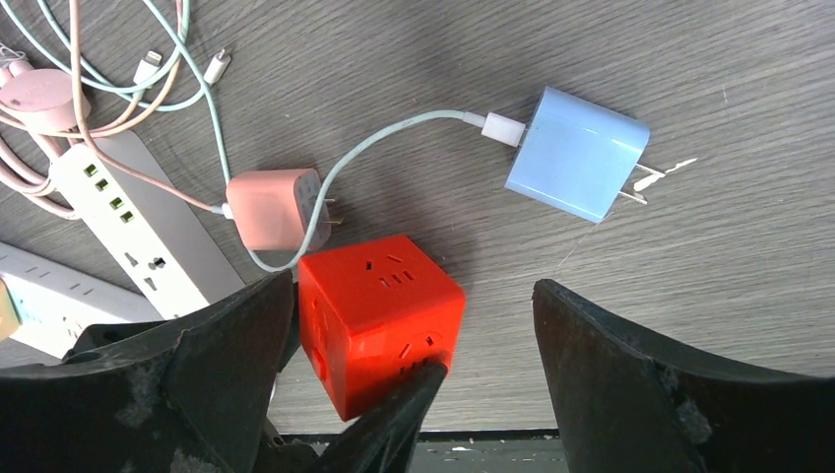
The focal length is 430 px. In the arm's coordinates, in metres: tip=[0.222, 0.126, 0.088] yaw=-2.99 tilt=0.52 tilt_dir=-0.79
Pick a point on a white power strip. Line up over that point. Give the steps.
White power strip: at (62, 300)
Going straight down, the gripper lands at: (463, 205)
Gap right in the picture ≈ -0.293 m
Gap up in the picture ≈ -0.102 m
Picture right, in the arm's axes = (cos(yaw), sin(yaw)) = (cos(-2.99), sin(-2.99)) = (-0.989, -0.151)
Picture up, in the arm's axes = (-sin(yaw), cos(yaw)) = (0.151, -0.989)
Move = gap right × picture right + gap up × picture up = -0.293 × (-0.989, -0.151) + (-0.102) × (0.151, -0.989) = (0.274, 0.145) m
Target = tip + move = (0.222, 0.126) + (0.274, 0.145) = (0.496, 0.271) m
Length of the move = √(0.274² + 0.145²) = 0.310 m
Already lined up (within 0.02 m)? 0.310 ≥ 0.02, so no
